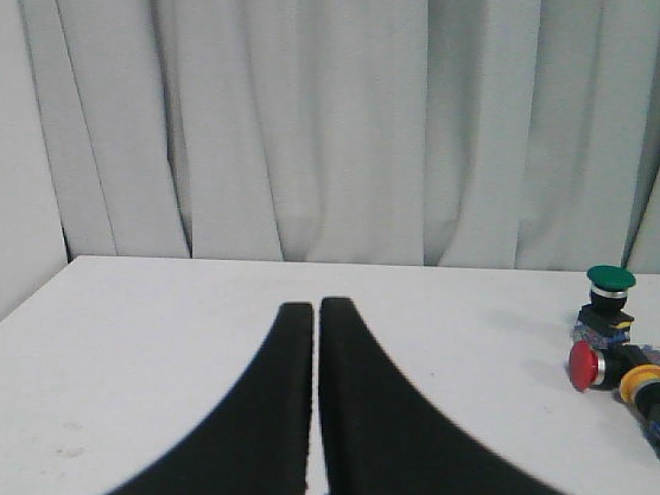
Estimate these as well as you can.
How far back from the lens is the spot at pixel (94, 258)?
73.3 centimetres
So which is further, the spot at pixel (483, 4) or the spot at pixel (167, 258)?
the spot at pixel (167, 258)
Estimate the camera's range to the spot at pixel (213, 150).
64.8 centimetres
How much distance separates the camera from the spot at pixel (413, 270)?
69.5 centimetres
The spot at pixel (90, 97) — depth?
63.4 centimetres
